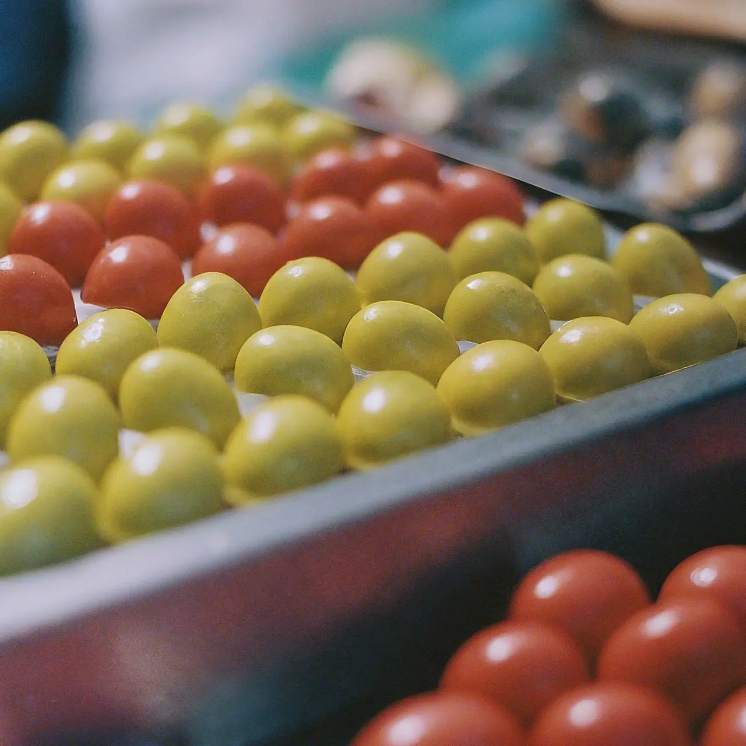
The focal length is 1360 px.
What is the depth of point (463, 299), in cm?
49.3
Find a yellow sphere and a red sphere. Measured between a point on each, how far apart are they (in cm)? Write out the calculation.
Yellow sphere: at (159, 485), depth ~ 38.8 cm
Red sphere: at (517, 666), depth ~ 36.4 cm
Gap in the image plane ~ 11.0 cm
Depth gap = 38.8 - 36.4 = 2.4 cm
Total distance = sqrt(gap in the image plane**2 + depth gap**2) = sqrt(11.0**2 + 2.4**2) = 11.3 cm
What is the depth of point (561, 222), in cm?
57.8
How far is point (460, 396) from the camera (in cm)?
44.0
